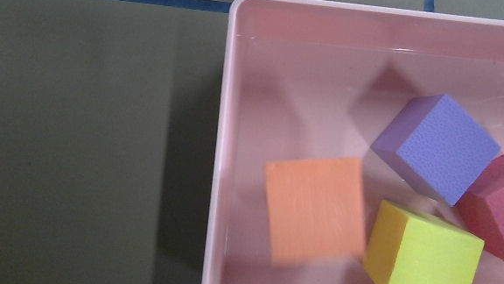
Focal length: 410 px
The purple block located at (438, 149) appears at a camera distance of 308 millimeters.
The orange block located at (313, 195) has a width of 67 millimeters.
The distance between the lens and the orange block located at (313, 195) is 286 millimeters.
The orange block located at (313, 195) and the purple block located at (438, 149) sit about 103 millimeters from each other.
